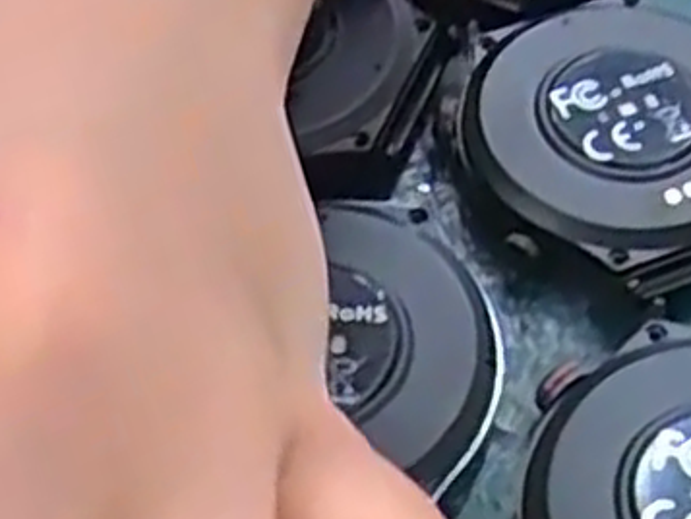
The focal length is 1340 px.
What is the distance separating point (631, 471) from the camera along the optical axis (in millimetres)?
144

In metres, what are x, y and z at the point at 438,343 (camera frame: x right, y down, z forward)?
(0.011, 0.010, 0.156)

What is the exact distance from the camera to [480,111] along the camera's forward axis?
0.178 m

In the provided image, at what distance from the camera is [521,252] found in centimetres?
16.9

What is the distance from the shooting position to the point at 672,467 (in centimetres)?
14.4

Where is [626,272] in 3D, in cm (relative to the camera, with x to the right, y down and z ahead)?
(3.5, 0.2, 16.3)

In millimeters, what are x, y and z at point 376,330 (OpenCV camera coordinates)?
(4, 8, 158)

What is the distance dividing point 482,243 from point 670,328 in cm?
3.0

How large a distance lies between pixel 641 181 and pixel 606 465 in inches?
1.63

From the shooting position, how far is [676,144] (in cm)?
17.3

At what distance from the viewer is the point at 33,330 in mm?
98

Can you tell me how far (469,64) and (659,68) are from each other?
26mm

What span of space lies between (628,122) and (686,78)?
12 mm

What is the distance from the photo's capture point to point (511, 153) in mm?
171

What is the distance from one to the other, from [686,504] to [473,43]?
2.97 inches

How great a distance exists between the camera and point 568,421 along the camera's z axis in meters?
0.150

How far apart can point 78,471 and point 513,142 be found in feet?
0.290

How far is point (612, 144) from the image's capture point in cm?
17.1
